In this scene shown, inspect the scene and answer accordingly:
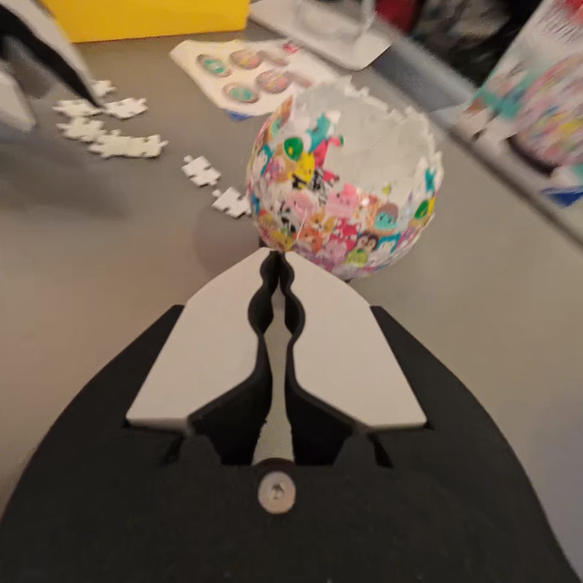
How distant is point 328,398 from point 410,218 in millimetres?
135

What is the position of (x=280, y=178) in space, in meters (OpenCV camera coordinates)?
(-0.007, -0.063, 0.167)

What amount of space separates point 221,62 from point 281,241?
13.55 inches

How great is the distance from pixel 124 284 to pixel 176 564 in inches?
8.04

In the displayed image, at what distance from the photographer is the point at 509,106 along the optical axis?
40.4 cm

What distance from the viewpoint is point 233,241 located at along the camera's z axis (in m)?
0.256

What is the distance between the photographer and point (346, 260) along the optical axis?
18.2cm

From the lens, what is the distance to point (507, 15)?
6.677ft

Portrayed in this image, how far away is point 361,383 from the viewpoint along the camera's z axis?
2.87 inches

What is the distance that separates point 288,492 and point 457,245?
1.085ft

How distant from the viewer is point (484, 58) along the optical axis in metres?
2.361

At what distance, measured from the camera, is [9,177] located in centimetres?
23.3

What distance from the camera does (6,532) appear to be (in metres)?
0.048

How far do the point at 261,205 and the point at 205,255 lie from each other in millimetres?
81

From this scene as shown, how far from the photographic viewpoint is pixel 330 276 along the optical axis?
0.108m

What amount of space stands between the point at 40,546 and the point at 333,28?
2.210 feet

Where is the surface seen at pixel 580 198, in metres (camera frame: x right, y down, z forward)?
(0.362, -0.119, 0.395)

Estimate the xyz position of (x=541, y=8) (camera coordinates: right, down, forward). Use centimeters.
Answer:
(28.0, -31.9, 34.2)
